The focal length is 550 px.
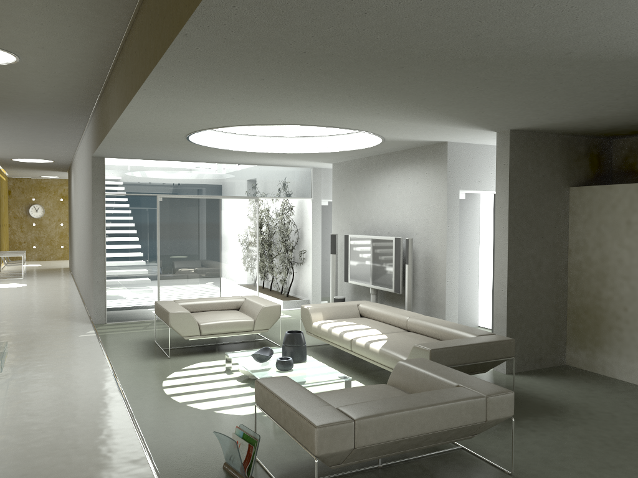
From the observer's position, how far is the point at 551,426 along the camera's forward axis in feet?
15.1

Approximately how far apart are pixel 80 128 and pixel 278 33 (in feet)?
26.1

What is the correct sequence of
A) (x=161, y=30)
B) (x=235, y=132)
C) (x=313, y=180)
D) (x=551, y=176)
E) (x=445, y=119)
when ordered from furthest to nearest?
(x=313, y=180) → (x=235, y=132) → (x=551, y=176) → (x=445, y=119) → (x=161, y=30)

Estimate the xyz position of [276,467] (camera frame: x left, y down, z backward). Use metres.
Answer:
(0.29, 1.58, -3.80)

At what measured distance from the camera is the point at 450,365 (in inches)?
195

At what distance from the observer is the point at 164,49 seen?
3294 mm

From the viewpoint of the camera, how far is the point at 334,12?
264 centimetres

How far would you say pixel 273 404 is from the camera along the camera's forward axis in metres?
3.60

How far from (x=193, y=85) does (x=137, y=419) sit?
282 cm

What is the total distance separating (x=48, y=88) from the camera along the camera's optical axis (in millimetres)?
6770

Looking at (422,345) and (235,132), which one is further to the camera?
(235,132)

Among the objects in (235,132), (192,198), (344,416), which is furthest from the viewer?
(192,198)

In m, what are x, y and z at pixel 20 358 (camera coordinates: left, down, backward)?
(3.64, 1.46, -6.75)

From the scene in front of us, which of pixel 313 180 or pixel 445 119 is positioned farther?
pixel 313 180

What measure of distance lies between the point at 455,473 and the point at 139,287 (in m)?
6.79

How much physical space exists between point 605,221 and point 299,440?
453 centimetres

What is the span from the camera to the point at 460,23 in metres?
2.78

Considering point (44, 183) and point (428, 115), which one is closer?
point (428, 115)

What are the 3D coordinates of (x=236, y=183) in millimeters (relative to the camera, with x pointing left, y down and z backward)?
(1477, -998, -9888)

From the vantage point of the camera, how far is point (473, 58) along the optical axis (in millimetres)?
3384

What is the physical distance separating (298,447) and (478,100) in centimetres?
311

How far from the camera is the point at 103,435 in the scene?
435cm

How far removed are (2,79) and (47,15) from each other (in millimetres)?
2522
